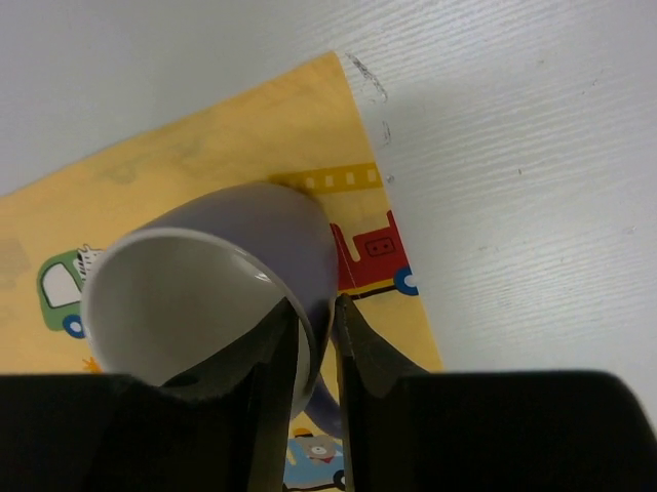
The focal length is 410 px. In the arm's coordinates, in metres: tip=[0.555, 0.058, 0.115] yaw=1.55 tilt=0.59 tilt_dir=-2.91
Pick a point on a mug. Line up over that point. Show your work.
Mug: at (192, 279)
Spot straight below the gripper: (316, 301)
Offset right in the image ≈ -0.066 m
Offset up in the image ≈ -0.007 m, ignoring height (the point only appears above the landing spot because of the viewpoint)
Image right, in the arm's axes = (cos(yaw), sin(yaw)) = (cos(1.55), sin(1.55)) = (0.021, 1.000)
Image up, in the arm's axes = (-sin(yaw), cos(yaw)) = (-1.000, 0.021)
Move = offset right · image right + offset up · image up = -0.066 · (0.021, 1.000) + (-0.007) · (-1.000, 0.021) = (0.006, -0.066) m
Target = tip + move = (0.555, 0.058) + (0.006, -0.066) = (0.561, -0.008) m
Distance to move = √(0.006² + (-0.066)²) = 0.066 m
Lined up already (within 0.02 m)? 0.066 ≥ 0.02, so no
